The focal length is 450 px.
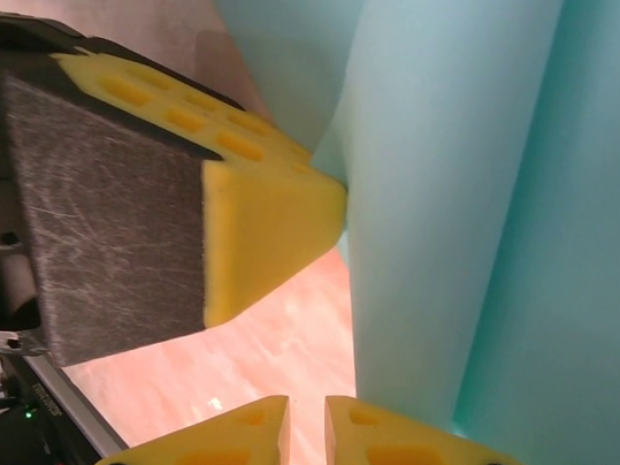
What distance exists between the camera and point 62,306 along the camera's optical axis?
0.075m

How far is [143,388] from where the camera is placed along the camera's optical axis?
22.2cm

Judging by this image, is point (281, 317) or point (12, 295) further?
point (281, 317)

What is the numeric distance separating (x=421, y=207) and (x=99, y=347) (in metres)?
0.066

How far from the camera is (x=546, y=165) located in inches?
3.11

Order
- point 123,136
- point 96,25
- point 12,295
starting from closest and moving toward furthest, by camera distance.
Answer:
1. point 123,136
2. point 12,295
3. point 96,25

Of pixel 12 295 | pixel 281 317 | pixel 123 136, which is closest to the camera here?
pixel 123 136

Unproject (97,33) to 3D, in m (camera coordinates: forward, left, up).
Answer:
(0.167, 0.079, 0.073)

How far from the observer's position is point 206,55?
0.130 meters

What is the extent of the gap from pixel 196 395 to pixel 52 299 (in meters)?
0.125

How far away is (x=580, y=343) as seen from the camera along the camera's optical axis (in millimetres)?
82

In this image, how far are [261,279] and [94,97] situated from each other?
42 millimetres

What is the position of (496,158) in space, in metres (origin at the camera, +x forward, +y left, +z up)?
(0.082, -0.034, 0.013)

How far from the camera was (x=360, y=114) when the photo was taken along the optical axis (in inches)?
3.71

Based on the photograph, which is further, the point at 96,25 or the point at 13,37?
the point at 96,25

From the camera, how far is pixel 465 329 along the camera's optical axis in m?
0.095

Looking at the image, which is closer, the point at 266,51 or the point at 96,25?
the point at 266,51

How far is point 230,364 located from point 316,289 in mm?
59

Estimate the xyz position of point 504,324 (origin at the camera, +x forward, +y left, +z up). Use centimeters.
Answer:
(9.1, -3.9, -1.8)

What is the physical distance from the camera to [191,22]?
131 mm

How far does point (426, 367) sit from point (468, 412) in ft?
0.050

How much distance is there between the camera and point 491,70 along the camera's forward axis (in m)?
0.077
